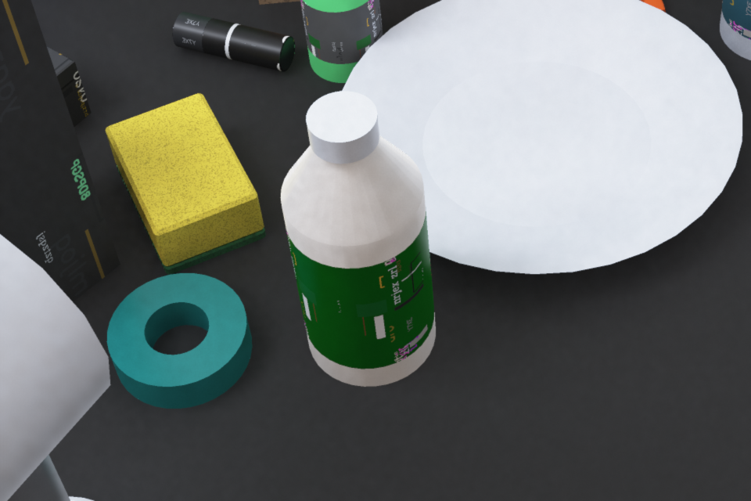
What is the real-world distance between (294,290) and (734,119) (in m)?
0.247

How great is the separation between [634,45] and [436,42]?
0.111 meters

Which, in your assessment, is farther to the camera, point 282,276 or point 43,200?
point 282,276

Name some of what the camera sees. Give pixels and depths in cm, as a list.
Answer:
- sponge [186,183]: 77.1 cm
- plate [554,127]: 81.6 cm

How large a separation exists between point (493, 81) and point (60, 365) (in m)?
0.418

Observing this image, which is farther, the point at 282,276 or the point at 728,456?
the point at 282,276

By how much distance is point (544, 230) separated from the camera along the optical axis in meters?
0.769

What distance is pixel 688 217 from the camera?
74.5 centimetres

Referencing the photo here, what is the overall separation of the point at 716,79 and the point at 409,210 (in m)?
0.244

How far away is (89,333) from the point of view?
492mm

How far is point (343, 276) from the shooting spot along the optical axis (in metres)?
0.658

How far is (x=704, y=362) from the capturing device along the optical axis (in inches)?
28.19

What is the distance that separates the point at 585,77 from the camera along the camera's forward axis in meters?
0.839

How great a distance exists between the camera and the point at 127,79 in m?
0.875

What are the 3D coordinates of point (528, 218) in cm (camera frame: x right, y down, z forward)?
(8.0, -1.6, 77.7)

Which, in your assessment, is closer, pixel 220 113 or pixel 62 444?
pixel 62 444

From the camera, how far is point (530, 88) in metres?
0.837

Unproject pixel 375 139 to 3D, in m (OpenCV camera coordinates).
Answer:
(0.000, -0.046, 0.627)
